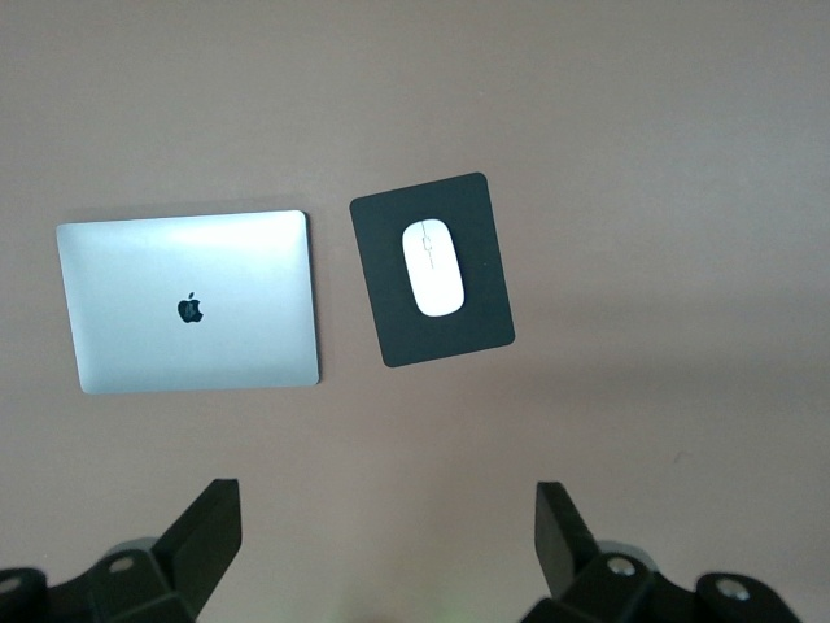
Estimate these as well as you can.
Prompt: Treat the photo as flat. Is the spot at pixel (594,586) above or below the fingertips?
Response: below

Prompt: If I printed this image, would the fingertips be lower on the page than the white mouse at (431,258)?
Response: yes

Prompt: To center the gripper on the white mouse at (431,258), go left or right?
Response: right

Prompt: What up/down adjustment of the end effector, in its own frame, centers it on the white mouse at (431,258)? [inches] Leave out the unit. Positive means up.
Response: 3.6

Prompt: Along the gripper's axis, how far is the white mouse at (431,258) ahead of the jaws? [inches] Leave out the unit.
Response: 16.9

